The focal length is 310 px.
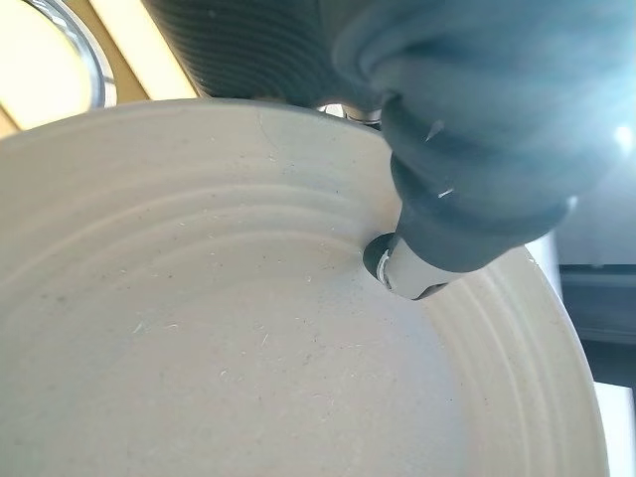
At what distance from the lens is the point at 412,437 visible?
157mm

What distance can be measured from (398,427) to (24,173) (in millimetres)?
190

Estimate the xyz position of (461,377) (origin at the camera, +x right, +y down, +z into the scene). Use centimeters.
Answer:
(7.6, 6.8, 17.4)

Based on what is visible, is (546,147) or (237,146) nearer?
(546,147)

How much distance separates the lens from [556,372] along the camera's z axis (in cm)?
16.4

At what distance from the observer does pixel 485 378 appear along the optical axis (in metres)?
0.174

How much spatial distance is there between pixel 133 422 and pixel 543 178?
176 millimetres

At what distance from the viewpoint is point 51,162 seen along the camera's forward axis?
115 millimetres

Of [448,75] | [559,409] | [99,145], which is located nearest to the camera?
[448,75]

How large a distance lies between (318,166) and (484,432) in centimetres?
16.9

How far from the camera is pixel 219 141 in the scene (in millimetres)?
139

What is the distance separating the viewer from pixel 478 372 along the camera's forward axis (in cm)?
17.4

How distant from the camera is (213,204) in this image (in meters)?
0.152

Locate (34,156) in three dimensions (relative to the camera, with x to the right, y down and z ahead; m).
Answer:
(-0.102, -0.035, 0.110)

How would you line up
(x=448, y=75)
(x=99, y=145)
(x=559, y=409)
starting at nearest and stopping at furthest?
(x=448, y=75) → (x=99, y=145) → (x=559, y=409)

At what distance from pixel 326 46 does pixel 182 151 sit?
78 mm

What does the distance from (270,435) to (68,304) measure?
0.352 ft

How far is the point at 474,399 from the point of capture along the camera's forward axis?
0.175 metres

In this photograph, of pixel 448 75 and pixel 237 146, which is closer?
pixel 448 75

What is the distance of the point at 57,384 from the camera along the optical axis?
0.429 ft

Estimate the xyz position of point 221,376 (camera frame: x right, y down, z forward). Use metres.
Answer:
(-0.050, 0.058, 0.150)

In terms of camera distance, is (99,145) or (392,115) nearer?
(392,115)

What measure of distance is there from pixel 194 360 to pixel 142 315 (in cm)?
3.3
